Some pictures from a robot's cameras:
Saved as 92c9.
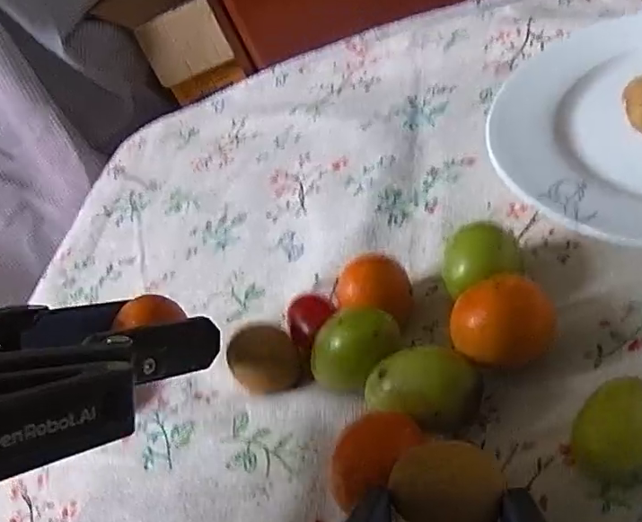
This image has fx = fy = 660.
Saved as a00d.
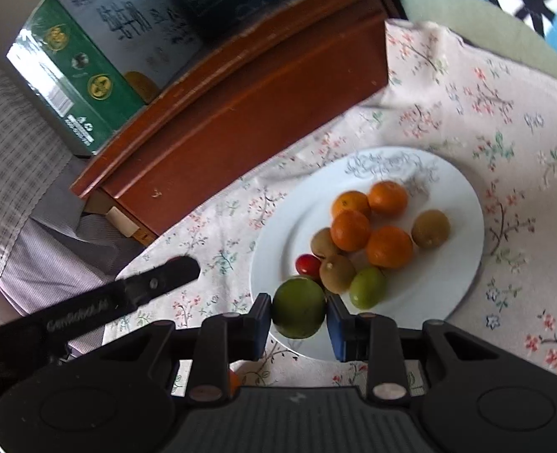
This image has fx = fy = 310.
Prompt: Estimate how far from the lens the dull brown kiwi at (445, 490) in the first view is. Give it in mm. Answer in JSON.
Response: {"result_mm": 135}

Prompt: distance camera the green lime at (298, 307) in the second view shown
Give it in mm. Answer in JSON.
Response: {"result_mm": 135}

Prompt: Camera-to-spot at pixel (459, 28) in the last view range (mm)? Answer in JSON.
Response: {"result_mm": 203}

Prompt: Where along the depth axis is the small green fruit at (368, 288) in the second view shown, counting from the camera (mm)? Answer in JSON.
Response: {"result_mm": 201}

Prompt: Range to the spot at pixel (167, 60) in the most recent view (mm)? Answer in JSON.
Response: {"result_mm": 389}

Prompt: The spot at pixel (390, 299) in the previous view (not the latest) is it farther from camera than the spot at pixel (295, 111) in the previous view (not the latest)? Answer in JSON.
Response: {"result": false}

